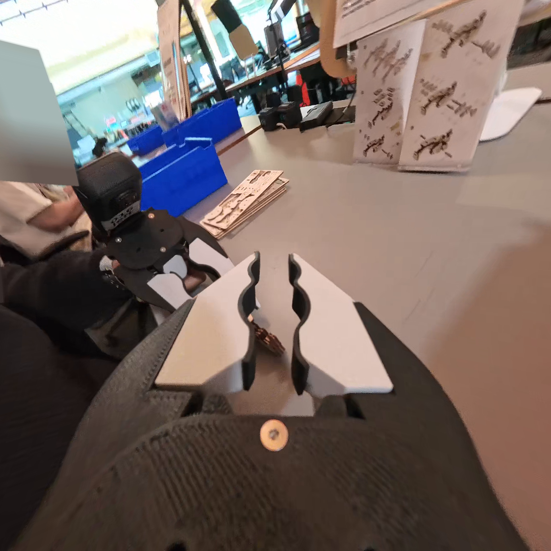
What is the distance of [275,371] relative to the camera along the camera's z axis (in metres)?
0.212

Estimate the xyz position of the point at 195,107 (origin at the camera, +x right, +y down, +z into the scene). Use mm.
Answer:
(-1245, -2607, 3587)

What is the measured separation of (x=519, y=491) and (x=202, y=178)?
630 millimetres

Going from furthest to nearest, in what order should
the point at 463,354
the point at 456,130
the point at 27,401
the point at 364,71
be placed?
the point at 364,71 → the point at 456,130 → the point at 27,401 → the point at 463,354

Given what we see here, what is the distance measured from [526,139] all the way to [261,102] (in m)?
3.481

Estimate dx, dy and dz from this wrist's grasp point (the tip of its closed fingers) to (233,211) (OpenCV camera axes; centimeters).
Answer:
(-7.9, -10.7, 28.6)

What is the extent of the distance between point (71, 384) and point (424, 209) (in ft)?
1.405

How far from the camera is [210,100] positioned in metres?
3.753

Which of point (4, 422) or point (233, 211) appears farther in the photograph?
point (233, 211)

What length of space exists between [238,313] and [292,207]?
34.0cm

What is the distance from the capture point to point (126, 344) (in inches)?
54.34

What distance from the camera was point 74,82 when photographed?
4308mm

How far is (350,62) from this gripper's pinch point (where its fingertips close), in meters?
0.387

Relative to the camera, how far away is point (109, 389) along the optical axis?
0.204 feet

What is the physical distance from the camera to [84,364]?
272 mm

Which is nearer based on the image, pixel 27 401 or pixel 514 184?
pixel 27 401

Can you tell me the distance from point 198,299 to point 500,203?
322mm

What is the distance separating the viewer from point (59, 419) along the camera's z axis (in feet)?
0.620

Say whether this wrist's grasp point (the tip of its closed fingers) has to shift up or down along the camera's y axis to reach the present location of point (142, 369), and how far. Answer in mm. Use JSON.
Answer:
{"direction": "down", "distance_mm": 42}

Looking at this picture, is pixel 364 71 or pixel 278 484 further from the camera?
pixel 364 71

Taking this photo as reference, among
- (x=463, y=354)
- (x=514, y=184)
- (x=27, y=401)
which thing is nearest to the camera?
(x=463, y=354)

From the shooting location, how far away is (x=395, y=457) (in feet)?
0.153

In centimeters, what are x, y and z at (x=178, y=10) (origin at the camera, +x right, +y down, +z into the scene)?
(-39.2, -107.4, 93.7)

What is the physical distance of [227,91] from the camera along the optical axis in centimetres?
276.3

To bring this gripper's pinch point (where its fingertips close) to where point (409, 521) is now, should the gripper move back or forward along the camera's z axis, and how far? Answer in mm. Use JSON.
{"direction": "back", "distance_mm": 113}

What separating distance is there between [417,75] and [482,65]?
69 mm

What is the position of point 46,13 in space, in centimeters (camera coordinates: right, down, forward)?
(-384.0, -438.3, 386.9)
